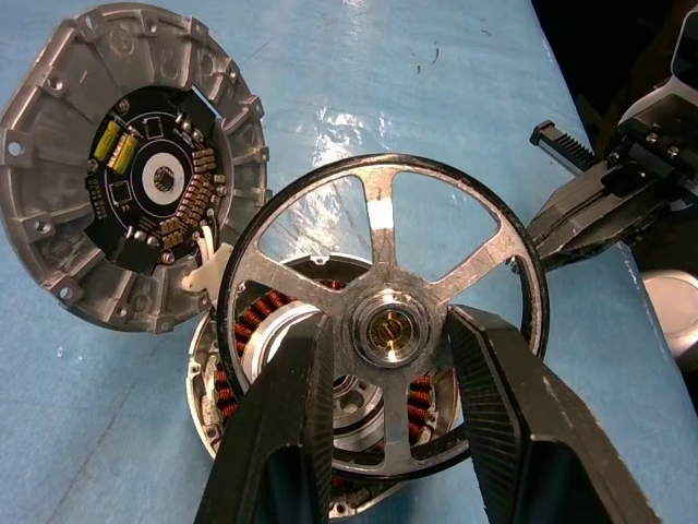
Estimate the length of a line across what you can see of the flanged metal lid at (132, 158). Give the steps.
Physical span ≈ 8.7 cm
Endpoints: (58, 300), (203, 25)
Span in the image = √((203 - 58)² + (300 - 25)²) = 311 px
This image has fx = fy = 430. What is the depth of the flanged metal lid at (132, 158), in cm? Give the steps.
Distance from the camera = focal length · physical span / span in the image = 430 · 8.7 / 311 = 12.0 cm
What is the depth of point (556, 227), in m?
0.184
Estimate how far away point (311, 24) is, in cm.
32.6
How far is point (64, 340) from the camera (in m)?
0.174
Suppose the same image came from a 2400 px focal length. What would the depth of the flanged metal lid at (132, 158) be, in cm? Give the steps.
Distance from the camera = focal length · physical span / span in the image = 2400 · 8.7 / 311 = 67.1 cm
